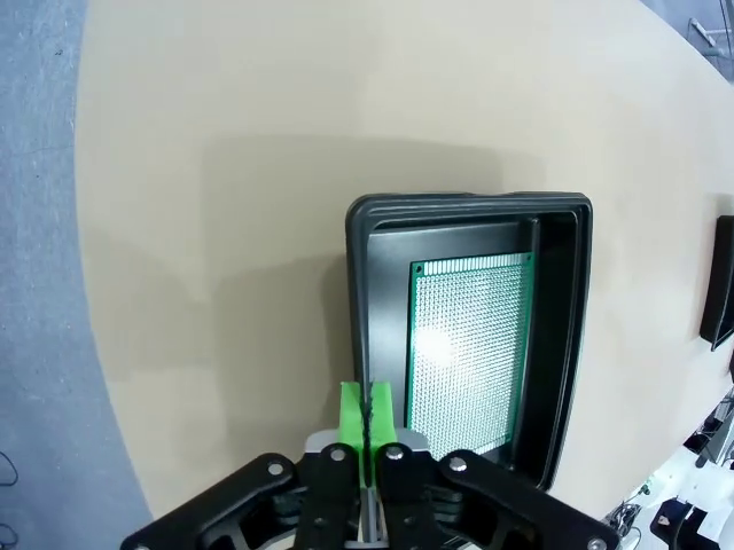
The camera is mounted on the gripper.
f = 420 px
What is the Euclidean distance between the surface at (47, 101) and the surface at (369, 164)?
100.1 cm

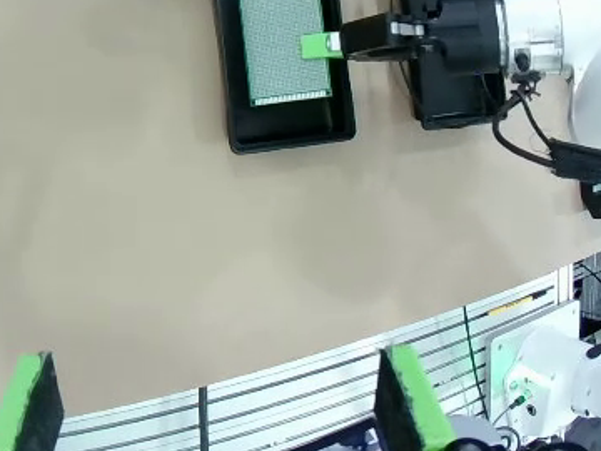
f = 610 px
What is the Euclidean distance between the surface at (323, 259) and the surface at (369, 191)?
9.2 cm

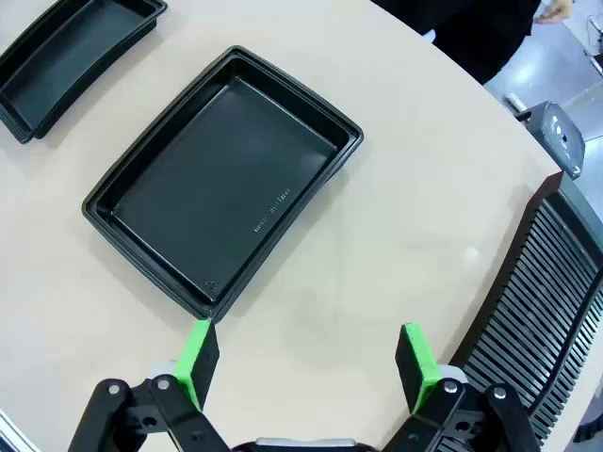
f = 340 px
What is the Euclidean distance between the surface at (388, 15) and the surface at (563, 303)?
37.9 cm

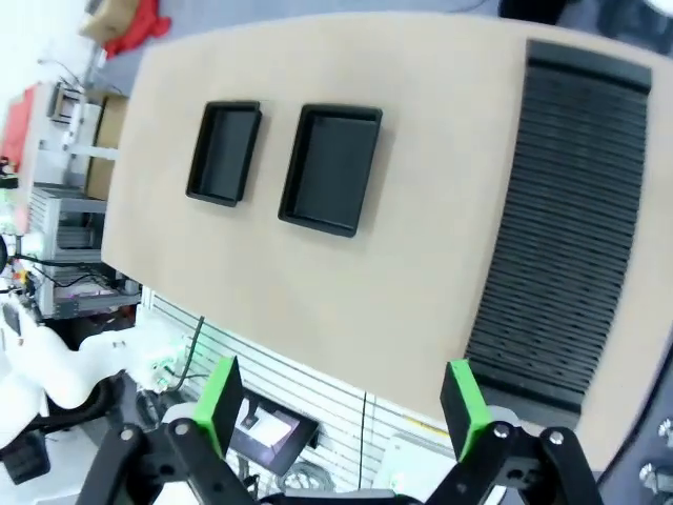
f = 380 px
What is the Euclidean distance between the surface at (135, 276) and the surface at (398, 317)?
64.3 cm

